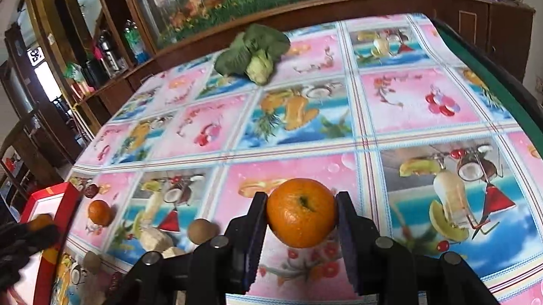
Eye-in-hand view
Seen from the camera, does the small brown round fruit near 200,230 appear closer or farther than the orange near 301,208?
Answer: farther
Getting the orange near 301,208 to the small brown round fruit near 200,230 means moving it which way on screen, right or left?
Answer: left
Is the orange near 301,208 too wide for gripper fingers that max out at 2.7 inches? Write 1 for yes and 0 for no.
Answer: 0
